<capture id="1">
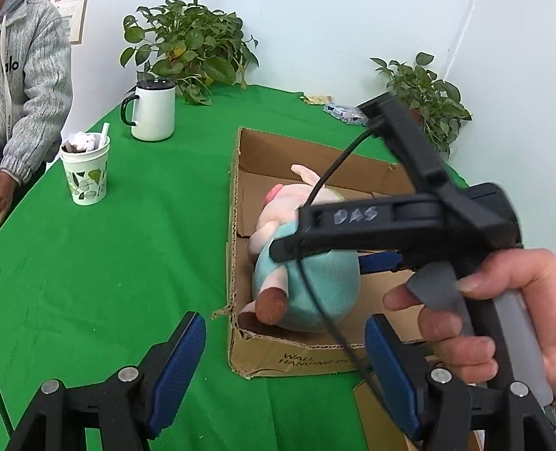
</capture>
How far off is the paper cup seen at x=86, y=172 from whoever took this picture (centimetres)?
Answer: 28.8 cm
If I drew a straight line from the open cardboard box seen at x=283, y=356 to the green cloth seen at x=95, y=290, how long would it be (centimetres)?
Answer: 18.7 cm
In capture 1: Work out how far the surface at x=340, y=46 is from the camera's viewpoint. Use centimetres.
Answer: 97.9 cm
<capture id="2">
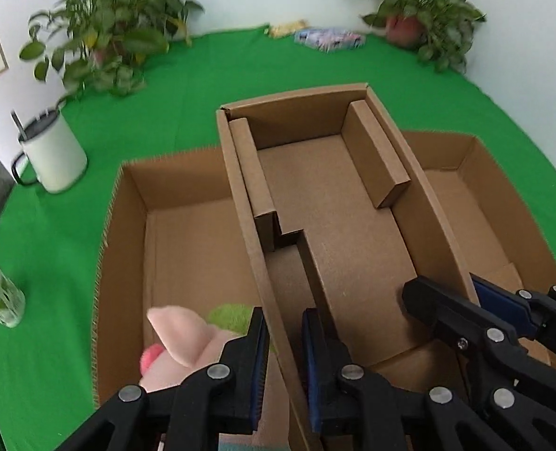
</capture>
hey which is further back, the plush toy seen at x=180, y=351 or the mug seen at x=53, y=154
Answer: the mug
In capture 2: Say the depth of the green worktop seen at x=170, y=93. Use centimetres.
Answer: 49.9 cm
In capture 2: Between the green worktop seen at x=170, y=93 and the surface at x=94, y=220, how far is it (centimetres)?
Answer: 31.5 cm
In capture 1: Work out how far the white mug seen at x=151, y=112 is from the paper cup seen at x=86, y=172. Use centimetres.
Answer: 21.0 cm
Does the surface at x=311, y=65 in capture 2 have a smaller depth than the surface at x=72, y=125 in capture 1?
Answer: yes
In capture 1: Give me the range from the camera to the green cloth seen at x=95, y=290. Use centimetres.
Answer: 23.2 cm
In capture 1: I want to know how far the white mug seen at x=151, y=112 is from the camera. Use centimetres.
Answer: 44.8 cm
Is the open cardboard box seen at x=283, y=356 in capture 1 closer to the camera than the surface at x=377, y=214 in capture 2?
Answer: no
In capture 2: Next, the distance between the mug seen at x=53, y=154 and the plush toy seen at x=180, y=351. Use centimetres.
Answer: 34.6 cm
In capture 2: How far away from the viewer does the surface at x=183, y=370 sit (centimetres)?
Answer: 13.6 cm
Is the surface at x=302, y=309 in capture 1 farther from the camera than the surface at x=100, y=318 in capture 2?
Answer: yes
